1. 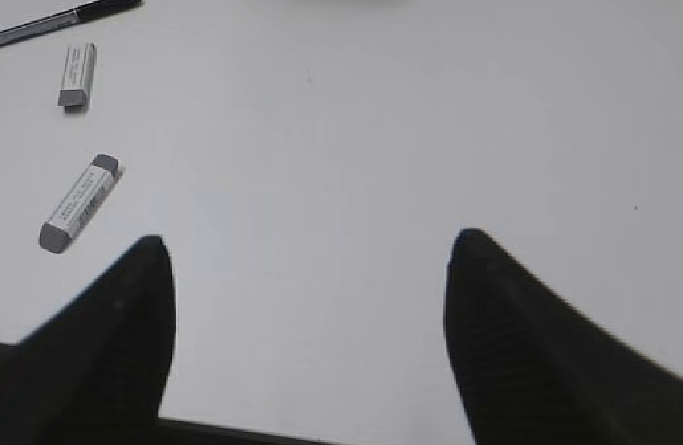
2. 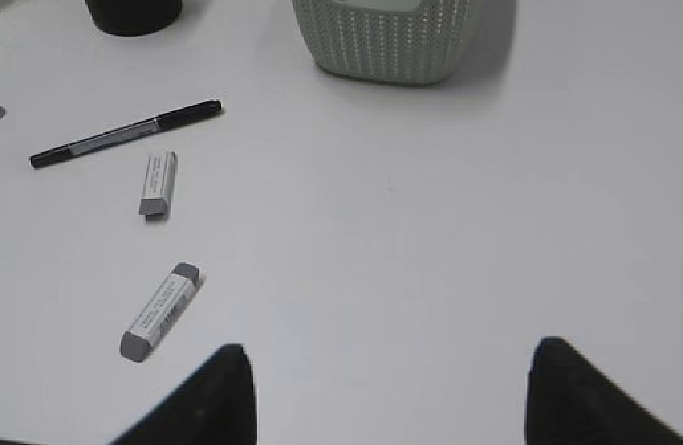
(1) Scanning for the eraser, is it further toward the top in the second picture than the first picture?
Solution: No
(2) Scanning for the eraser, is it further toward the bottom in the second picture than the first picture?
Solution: Yes
